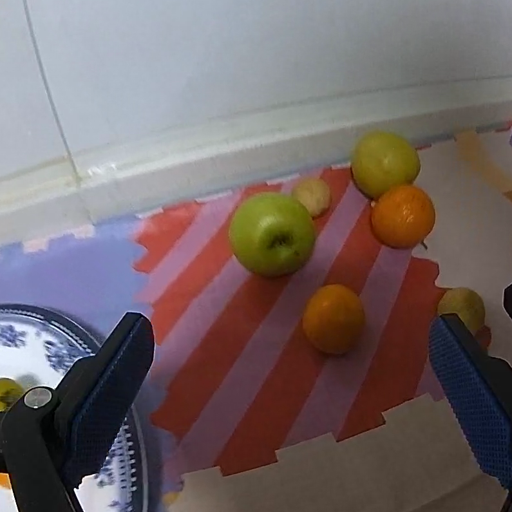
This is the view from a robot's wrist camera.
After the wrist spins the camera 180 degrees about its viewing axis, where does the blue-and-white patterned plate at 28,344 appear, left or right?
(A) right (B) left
(A) right

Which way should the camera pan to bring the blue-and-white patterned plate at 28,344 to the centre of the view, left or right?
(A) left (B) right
(A) left

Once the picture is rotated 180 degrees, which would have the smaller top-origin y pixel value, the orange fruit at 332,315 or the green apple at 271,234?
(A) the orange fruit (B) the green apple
(A) the orange fruit

